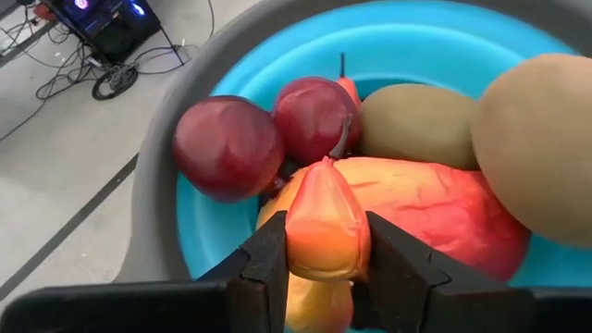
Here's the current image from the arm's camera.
### The small orange-red pear-shaped toy fruit at (327,228) — how wide is it in reality? Give it in inches. Leave out the unit.
1.0

### What size is the small orange-red pear-shaped toy fruit at (327,228) along its longest edge? Give it in inches. Leave out the unit.
1.5

